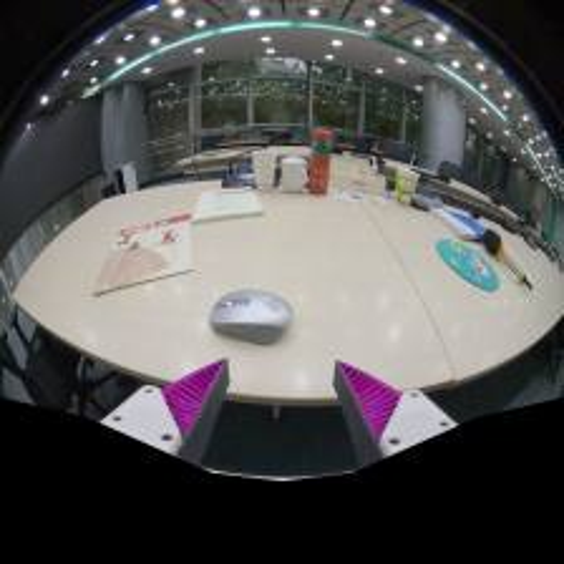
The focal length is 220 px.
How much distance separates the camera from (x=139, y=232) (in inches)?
18.65

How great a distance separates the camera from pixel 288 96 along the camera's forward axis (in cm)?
371.6

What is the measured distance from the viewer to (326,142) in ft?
1.898

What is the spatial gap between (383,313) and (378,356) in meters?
0.074

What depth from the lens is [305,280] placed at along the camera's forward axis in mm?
337

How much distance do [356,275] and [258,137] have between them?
4.421 m

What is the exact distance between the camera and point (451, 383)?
7.65 inches

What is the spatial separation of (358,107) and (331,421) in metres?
6.041

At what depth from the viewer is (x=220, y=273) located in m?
0.348

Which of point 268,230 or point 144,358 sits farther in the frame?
point 268,230

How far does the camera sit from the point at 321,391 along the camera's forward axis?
0.201 m

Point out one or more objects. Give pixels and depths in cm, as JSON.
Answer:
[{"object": "white paper", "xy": [227, 205], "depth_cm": 56.9}, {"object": "beige table", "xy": [328, 265], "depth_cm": 36.9}, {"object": "teal round mat", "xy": [469, 263], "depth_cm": 40.2}, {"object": "red-topped container", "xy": [321, 167], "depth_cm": 62.6}, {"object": "grey computer mouse", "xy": [250, 313], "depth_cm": 24.0}]

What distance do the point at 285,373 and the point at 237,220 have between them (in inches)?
15.63

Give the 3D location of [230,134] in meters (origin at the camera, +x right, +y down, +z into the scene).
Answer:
(-1.167, -3.287, 4.041)

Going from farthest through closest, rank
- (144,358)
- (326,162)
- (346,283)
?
(326,162) → (346,283) → (144,358)

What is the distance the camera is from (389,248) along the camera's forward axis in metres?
0.428

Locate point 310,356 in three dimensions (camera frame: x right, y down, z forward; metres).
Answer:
(0.032, 0.083, 0.235)

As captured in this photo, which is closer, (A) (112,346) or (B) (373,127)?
(A) (112,346)
